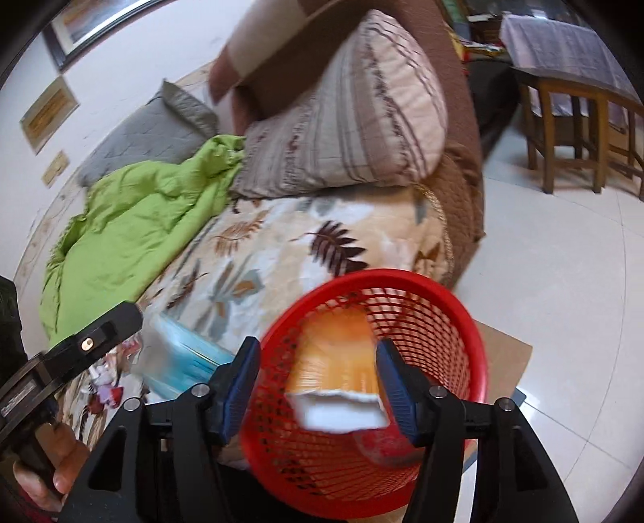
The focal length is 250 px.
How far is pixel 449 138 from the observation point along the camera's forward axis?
0.309m

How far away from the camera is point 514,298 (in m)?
0.512

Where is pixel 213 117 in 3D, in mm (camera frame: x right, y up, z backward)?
(-424, 651, -780)

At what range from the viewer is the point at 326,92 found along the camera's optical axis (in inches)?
13.44

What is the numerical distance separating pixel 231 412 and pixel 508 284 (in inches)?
29.10

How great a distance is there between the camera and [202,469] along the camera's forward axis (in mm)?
41

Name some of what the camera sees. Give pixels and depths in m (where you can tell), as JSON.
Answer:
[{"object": "orange medicine box", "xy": [334, 362]}, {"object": "brown cardboard sheet", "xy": [503, 354], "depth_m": 0.245}, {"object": "blue packet", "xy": [185, 358]}, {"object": "red basket", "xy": [382, 276], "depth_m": 0.208}]

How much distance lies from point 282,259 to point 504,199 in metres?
0.896

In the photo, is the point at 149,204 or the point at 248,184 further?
the point at 149,204

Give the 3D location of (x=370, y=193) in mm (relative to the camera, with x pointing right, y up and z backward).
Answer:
(79, 126, -347)

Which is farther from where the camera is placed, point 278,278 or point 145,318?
point 145,318

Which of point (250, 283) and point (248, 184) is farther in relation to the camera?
point (248, 184)

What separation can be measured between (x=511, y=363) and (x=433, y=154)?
0.954 ft

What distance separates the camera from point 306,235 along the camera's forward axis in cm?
34.4

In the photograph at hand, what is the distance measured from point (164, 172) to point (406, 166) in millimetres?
773

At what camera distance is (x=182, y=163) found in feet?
2.320

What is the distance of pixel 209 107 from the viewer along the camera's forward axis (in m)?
0.764

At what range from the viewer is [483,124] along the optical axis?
786mm
